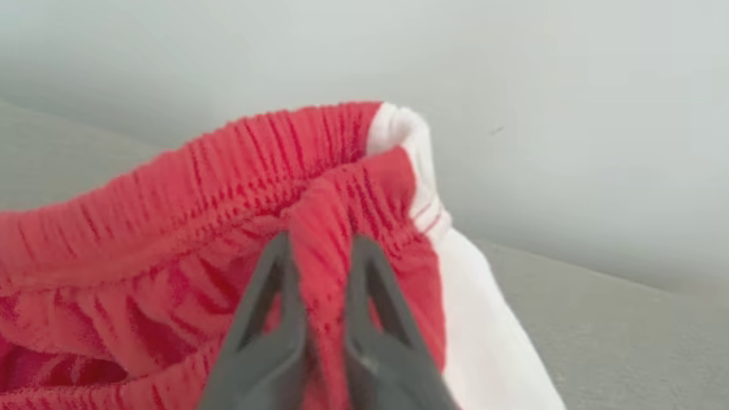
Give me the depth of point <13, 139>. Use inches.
14.7 inches.

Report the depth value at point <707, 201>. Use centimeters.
68.6 centimeters.

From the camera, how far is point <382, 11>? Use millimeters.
479 millimeters.

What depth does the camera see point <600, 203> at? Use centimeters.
67.4 centimeters.

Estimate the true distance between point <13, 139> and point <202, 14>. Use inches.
6.5 inches.

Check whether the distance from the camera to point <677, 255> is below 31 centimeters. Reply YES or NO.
NO.

